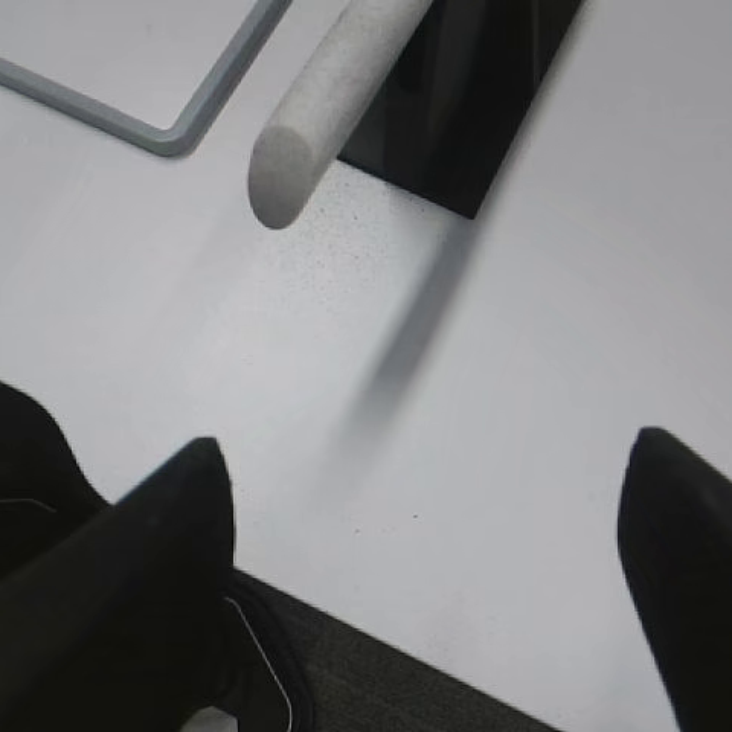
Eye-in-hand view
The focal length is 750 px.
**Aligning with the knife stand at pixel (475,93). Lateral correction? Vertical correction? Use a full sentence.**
The horizontal and vertical correction to target the knife stand at pixel (475,93) is 0.026 m to the right and 0.031 m up.

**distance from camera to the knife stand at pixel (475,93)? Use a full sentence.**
The depth of the knife stand at pixel (475,93) is 0.362 m.

